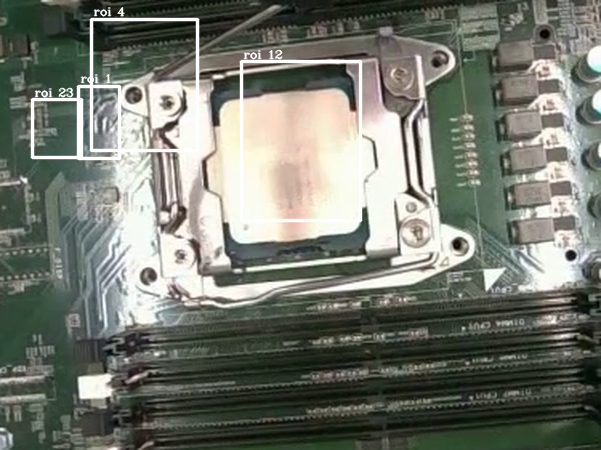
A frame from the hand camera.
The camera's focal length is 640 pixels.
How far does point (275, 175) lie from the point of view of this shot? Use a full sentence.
Seen from the camera, point (275, 175) lies at a depth of 18.8 centimeters.
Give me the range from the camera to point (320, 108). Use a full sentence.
Relative to the camera, point (320, 108) sits at a depth of 18.7 centimeters.
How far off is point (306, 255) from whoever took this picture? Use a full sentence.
Looking through the camera, point (306, 255) is about 18.8 centimeters away.
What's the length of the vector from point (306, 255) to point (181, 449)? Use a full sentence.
The estimated distance from point (181, 449) to point (306, 255) is 7.0 centimeters.
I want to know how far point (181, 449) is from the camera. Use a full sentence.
From the look of it, point (181, 449) is 19.3 centimeters from the camera.
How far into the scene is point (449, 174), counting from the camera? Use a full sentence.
In camera coordinates, point (449, 174) has a depth of 18.9 centimeters.
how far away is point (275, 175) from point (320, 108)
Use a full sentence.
The segment joining point (320, 108) and point (275, 175) has a length of 2.4 centimeters.
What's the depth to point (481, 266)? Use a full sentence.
Point (481, 266) appears at a camera distance of 18.7 centimeters.
